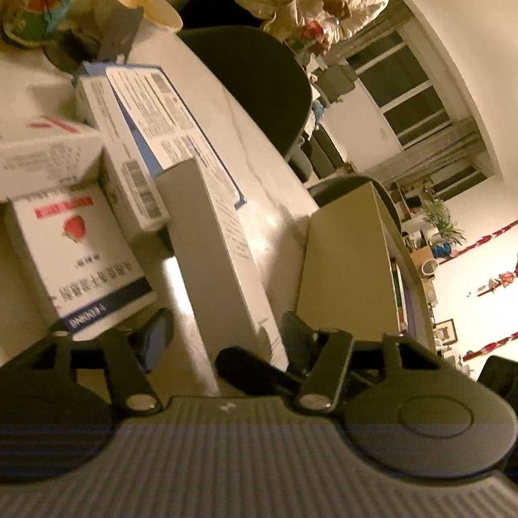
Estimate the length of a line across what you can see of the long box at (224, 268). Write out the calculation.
True size ≈ 4.2 cm
Opposite edges: (184, 282), (253, 259)
Size in pixels = √((253 − 184)² + (282 − 259)²) = 73 px
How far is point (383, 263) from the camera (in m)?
0.265
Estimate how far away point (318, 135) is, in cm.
288.4
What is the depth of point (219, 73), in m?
0.680
